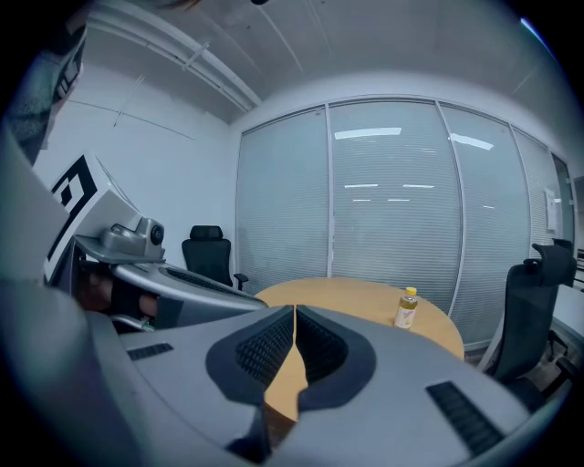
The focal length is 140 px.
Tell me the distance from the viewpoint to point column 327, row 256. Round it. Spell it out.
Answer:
one hundred twelve centimetres
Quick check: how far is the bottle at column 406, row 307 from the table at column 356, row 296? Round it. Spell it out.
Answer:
thirty-five centimetres
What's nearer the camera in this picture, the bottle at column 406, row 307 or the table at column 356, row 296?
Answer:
the bottle
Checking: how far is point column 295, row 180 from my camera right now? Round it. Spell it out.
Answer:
one hundred twenty centimetres
